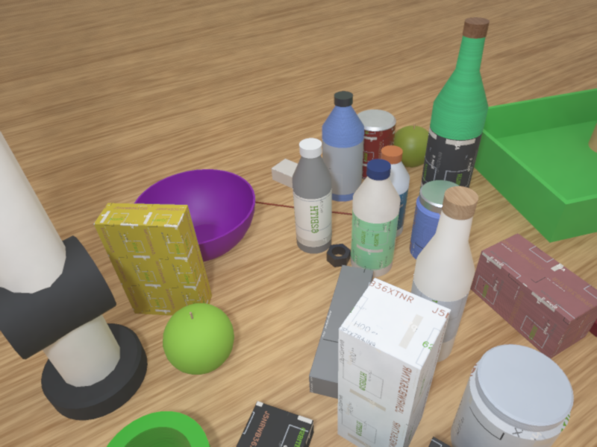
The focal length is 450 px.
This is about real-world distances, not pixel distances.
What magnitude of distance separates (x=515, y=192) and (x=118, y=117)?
2.906ft

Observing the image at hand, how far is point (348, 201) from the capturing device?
79.2cm

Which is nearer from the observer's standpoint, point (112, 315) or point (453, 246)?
point (453, 246)

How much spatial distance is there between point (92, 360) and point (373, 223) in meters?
0.368

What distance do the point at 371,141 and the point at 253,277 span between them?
1.031 feet

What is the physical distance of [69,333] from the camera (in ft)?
1.484

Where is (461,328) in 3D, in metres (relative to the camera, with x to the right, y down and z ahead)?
(0.210, 0.135, 0.581)

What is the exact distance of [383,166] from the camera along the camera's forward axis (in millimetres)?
564

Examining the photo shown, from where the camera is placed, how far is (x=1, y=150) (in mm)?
370

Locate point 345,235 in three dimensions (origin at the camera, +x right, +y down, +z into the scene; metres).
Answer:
(0.076, 0.019, 0.727)

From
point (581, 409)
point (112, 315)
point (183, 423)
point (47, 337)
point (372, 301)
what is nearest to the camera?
point (372, 301)

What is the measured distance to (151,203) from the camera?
72.5 cm

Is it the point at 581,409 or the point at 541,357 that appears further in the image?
the point at 581,409

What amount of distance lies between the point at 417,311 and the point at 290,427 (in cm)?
19.7

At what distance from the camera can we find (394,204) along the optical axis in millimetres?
581

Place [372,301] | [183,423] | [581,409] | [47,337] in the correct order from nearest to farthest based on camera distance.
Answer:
1. [372,301]
2. [47,337]
3. [183,423]
4. [581,409]

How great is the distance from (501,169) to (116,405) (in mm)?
681

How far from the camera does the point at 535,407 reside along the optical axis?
367 mm

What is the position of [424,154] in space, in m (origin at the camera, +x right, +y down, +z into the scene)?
(0.228, -0.125, 0.818)

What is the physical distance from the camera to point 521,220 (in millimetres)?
731

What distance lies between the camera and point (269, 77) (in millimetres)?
1218

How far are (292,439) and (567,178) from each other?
67.0cm
